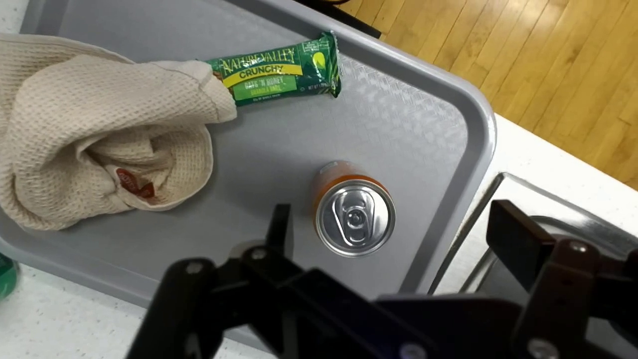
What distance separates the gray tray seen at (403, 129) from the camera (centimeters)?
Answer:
34 cm
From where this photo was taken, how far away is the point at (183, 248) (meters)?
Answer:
0.35 m
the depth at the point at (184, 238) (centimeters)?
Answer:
34 cm
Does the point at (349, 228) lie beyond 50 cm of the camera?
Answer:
nope
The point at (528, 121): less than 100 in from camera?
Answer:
yep
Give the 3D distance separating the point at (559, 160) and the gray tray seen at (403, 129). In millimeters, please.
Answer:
156 mm
